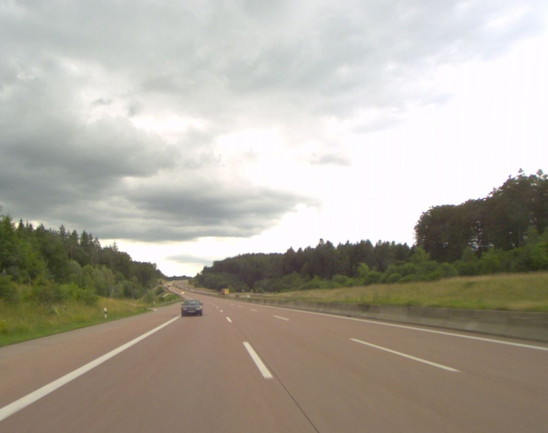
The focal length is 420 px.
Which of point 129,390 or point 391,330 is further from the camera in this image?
point 391,330

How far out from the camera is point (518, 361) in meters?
9.92

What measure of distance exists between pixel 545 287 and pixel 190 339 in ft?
145

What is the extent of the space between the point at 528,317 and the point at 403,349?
4.11 metres

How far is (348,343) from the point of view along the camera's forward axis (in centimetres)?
1355

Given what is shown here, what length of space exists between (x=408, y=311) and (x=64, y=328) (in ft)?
57.7

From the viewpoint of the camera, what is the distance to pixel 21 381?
7582 millimetres

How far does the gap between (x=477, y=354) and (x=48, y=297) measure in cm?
2700

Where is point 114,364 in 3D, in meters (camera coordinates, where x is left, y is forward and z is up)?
(4.04, 9.67, -3.68)

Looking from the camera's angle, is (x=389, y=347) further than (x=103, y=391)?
Yes

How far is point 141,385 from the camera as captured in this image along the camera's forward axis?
284 inches

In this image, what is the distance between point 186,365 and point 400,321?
48.0 ft

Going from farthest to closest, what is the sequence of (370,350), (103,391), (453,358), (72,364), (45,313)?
(45,313) > (370,350) > (453,358) > (72,364) > (103,391)

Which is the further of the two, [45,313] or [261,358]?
[45,313]

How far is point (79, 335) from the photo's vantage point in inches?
711

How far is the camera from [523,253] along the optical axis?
8268 centimetres

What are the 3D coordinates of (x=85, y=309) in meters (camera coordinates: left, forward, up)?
(16.63, 34.07, -7.92)

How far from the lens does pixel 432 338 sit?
14.8 metres

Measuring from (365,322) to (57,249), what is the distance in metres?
43.4

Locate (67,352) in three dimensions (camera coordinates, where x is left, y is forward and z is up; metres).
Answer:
(6.47, 11.76, -4.16)

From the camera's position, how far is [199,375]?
8.30m

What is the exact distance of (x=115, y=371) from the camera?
866 cm

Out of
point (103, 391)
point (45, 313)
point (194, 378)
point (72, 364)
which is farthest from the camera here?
point (45, 313)
